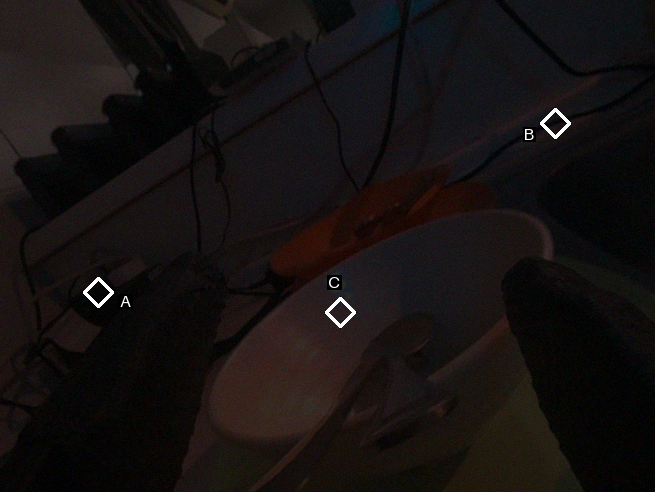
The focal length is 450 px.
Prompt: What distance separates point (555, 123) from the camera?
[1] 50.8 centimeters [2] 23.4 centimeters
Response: 1

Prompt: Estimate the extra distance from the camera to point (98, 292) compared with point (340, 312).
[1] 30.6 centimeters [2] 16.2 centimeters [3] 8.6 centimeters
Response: 1

